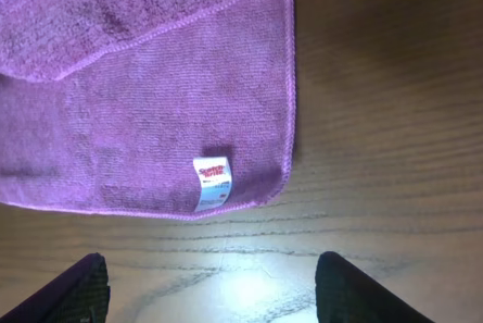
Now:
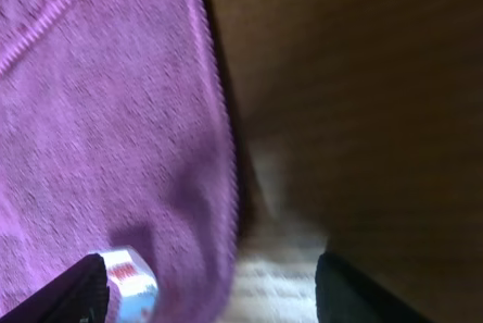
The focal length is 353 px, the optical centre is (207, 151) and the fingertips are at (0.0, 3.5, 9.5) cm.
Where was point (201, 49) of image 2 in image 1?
[288, 56]
